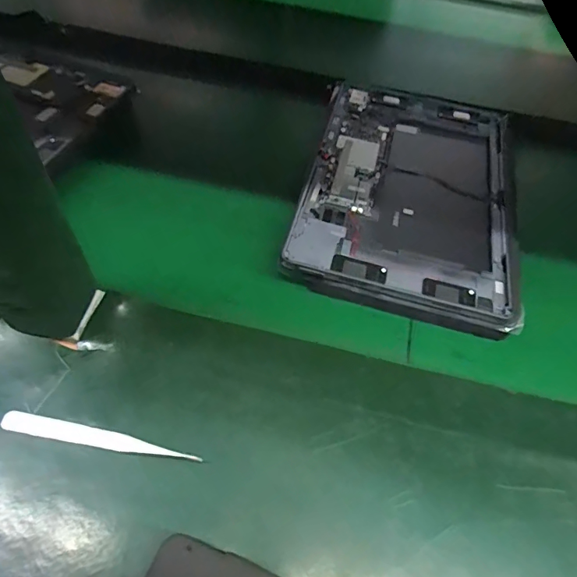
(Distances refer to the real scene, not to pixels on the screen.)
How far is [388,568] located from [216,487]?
0.098 meters

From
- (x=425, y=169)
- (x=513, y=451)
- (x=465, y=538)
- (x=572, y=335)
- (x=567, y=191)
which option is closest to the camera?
(x=465, y=538)

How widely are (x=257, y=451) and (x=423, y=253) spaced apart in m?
0.183

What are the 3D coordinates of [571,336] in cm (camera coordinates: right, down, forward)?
(20.0, 3.4, 31.2)

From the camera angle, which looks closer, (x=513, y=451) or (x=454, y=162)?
(x=513, y=451)

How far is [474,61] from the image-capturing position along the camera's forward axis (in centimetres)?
78.0

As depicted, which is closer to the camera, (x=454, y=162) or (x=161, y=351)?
(x=161, y=351)

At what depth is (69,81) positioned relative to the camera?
1.399ft

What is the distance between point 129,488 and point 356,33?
75.2 cm

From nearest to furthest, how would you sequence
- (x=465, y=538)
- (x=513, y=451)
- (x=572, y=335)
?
(x=465, y=538), (x=513, y=451), (x=572, y=335)

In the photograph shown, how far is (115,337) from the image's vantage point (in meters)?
0.285

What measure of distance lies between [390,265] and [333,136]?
5.78 inches

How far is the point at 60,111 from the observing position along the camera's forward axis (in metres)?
0.392

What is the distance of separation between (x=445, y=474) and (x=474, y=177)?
25.2cm

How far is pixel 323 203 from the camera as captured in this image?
34.4 cm

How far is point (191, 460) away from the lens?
0.813ft

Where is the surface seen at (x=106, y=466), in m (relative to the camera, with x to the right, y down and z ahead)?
(-0.101, 0.099, 0.246)

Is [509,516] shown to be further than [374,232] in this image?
No

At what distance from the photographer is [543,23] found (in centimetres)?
74.0

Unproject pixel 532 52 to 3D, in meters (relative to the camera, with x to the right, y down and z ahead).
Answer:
(0.426, -0.413, 0.774)

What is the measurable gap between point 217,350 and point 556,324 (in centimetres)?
23.8

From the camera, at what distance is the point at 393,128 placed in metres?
0.417

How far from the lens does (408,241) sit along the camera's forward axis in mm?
333
